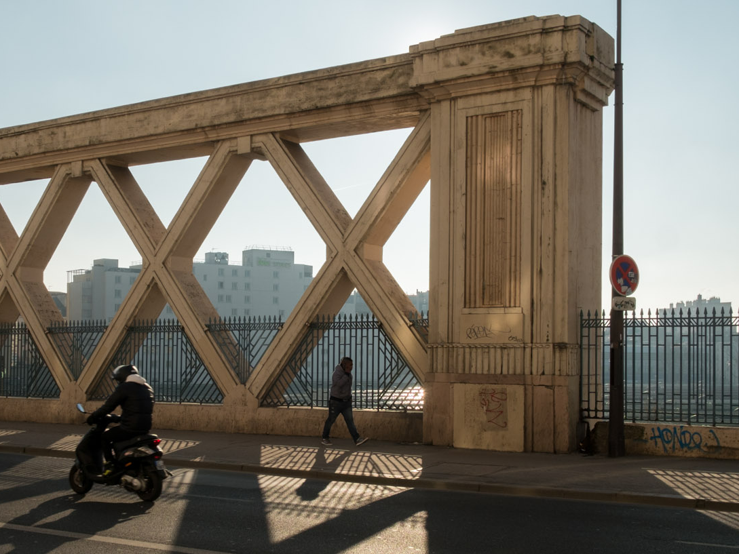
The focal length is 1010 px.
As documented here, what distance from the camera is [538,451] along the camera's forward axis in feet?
50.5

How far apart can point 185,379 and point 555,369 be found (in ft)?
25.5

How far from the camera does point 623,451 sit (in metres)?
14.9

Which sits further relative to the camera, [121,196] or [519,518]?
[121,196]

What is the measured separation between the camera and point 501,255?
1602 cm

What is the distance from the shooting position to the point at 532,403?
50.6 feet

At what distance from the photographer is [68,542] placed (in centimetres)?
849

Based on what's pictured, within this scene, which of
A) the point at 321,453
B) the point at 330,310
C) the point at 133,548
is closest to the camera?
the point at 133,548

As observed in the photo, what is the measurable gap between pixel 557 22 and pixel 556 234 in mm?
3177

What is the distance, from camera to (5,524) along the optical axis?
9.32 metres

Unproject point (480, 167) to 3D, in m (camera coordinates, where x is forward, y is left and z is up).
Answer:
(16.25, -1.75, 1.75)

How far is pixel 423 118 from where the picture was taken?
1731cm

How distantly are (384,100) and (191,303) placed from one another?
224 inches

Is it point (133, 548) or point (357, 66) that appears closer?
point (133, 548)

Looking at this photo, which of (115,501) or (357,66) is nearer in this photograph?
(115,501)

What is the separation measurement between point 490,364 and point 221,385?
576 centimetres

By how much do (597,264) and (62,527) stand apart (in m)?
10.3

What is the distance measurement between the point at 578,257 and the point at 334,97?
5.14 meters

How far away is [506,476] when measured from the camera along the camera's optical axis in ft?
41.7

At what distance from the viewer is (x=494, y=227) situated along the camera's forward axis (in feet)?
52.8

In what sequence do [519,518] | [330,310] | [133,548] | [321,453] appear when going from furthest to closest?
[330,310] > [321,453] > [519,518] > [133,548]

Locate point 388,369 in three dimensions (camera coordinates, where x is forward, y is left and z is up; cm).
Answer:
(1751, -32, -160)

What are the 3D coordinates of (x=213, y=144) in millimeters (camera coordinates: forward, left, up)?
(19848, 3081, 2614)
